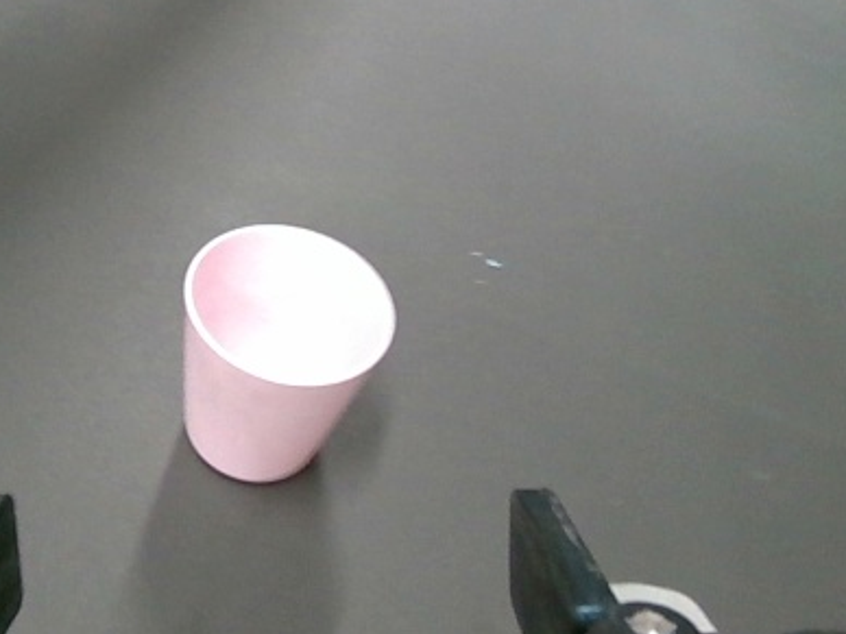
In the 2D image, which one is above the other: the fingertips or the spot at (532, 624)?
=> the fingertips
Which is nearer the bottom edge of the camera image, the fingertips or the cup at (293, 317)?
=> the fingertips
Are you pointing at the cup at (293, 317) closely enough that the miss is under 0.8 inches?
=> yes
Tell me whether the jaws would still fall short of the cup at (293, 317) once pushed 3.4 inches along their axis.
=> yes
